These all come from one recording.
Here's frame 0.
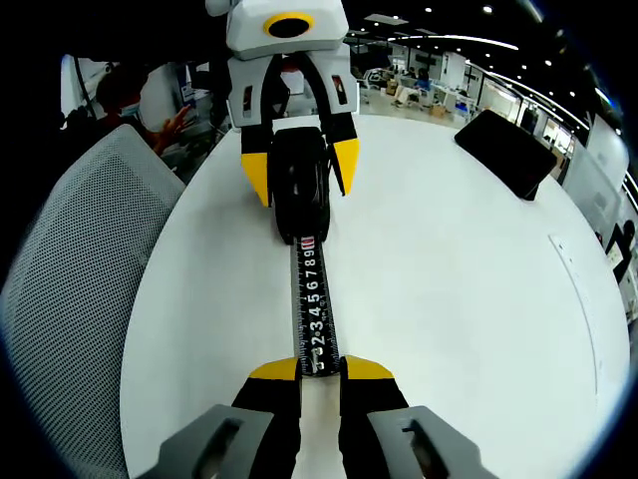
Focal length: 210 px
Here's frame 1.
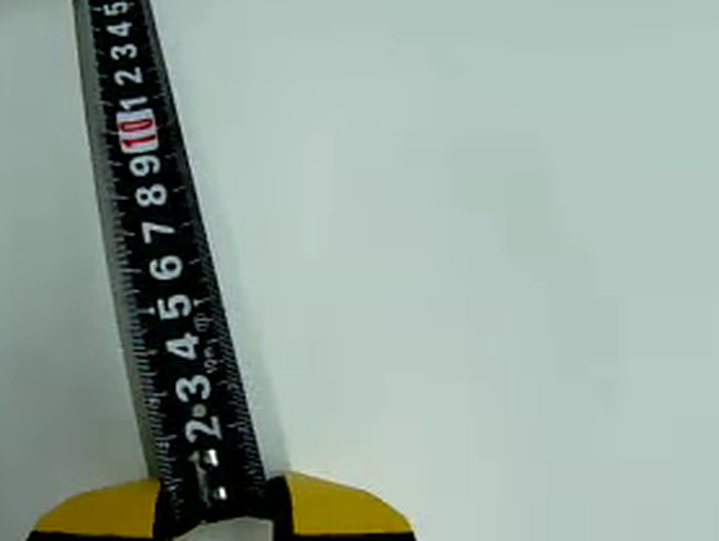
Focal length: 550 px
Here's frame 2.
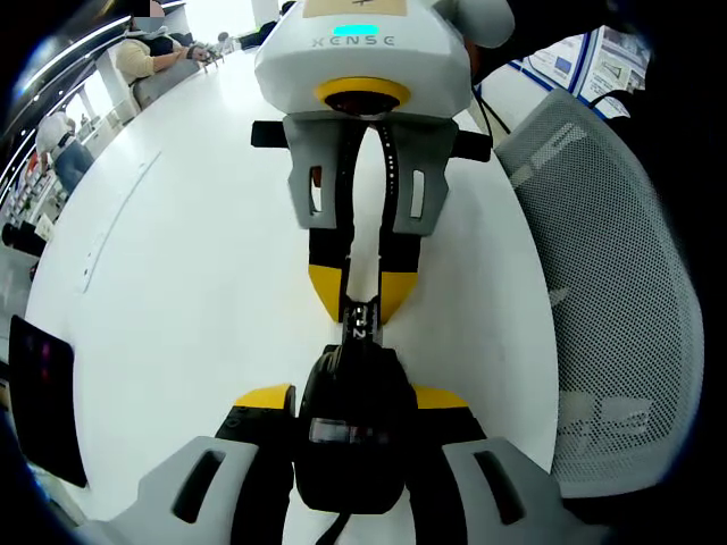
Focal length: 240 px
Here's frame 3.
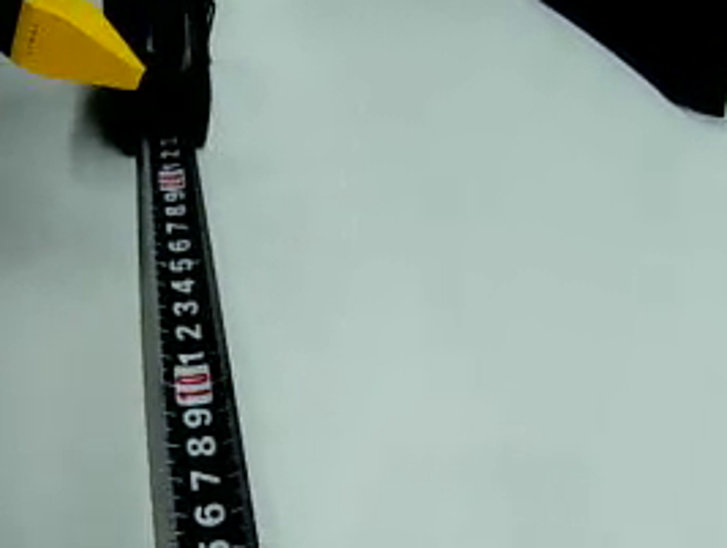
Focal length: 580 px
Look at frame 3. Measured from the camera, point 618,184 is 29cm away.
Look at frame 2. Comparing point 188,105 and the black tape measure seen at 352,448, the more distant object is point 188,105.
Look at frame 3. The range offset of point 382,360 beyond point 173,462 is 4cm.
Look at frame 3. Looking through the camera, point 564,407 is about 19cm away.
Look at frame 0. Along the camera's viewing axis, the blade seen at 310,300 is 14cm out.
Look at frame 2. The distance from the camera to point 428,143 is 10cm.
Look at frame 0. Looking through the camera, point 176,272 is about 17cm away.
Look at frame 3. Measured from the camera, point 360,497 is 15cm away.
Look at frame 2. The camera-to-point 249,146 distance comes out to 28cm.
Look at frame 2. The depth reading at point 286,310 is 18cm.
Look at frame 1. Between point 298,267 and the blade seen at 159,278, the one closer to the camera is the blade seen at 159,278.
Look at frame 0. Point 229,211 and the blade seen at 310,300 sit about 16cm from each other.
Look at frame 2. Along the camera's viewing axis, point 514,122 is 157cm out.
